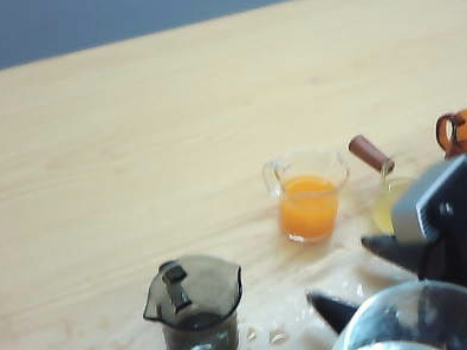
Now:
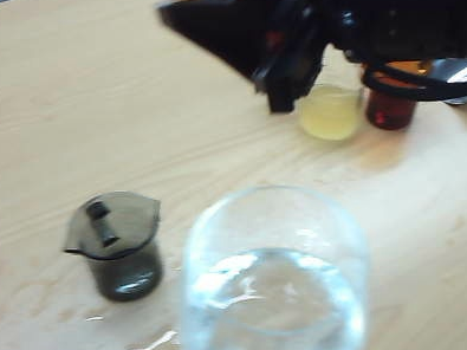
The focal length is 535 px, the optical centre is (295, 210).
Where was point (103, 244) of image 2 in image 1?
[177, 308]
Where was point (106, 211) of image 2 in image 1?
[184, 274]
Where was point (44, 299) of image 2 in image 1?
out of view
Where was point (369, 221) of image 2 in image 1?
hidden
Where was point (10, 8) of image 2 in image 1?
[81, 59]
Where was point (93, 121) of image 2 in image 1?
[164, 174]
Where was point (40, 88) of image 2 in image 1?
[111, 139]
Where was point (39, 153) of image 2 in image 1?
[110, 206]
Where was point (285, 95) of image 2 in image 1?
moved
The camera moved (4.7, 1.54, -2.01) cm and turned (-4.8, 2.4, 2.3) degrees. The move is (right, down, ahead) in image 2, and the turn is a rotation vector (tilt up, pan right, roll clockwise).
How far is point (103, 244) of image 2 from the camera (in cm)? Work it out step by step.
Same point in image 1: (177, 308)
Lens distortion: small
With the camera's turn undone = (177, 308) rotated by (4.8, -2.4, -2.3) degrees = (158, 268)
Parallax in x = 158 − 103 = 55 px
Pixels from centre = 158 − 295 = -137 px
Depth = (focal length × move right − pixels from centre × move ahead) ÷ parallax = (535 × 4.7 − (-137) × (-2.01)) ÷ 55 = (2514.5 − 275.37) ÷ 55 = 2239.13 ÷ 55 = 40.7 cm
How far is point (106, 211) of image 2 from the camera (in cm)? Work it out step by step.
Same point in image 1: (184, 274)
Lens distortion: small
With the camera's turn undone = (184, 274) rotated by (4.8, -2.4, -2.3) degrees = (163, 234)
Parallax in x = 163 − 106 = 57 px
Pixels from centre = 163 − 295 = -132 px
Depth = (focal length × move right − pixels from centre × move ahead) ÷ parallax = (535 × 4.7 − (-132) × (-2.01)) ÷ 57 = (2514.5 − 265.32) ÷ 57 = 2249.18 ÷ 57 = 39.5 cm
